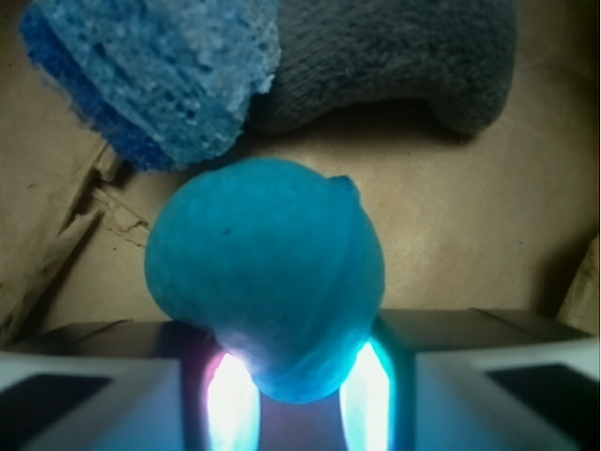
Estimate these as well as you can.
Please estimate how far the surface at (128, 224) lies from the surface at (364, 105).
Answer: 60 millimetres
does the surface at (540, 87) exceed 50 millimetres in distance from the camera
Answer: yep
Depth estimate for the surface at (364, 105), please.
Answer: 73 millimetres
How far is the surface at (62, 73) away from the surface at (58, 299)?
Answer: 46 millimetres
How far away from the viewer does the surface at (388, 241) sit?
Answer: 71 millimetres
